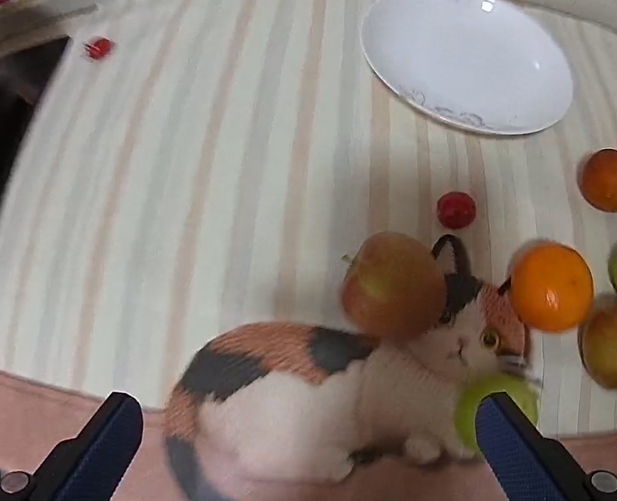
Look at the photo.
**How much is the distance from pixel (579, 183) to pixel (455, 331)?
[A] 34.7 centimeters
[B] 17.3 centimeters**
B

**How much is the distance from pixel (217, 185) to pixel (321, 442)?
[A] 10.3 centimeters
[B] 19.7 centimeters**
B

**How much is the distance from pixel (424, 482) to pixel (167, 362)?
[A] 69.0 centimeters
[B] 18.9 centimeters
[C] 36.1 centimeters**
B

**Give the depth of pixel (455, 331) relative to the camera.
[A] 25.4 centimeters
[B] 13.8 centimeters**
A

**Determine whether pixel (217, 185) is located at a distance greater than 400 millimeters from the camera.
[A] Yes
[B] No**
B

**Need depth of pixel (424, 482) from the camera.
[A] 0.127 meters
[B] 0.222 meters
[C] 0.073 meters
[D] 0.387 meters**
B

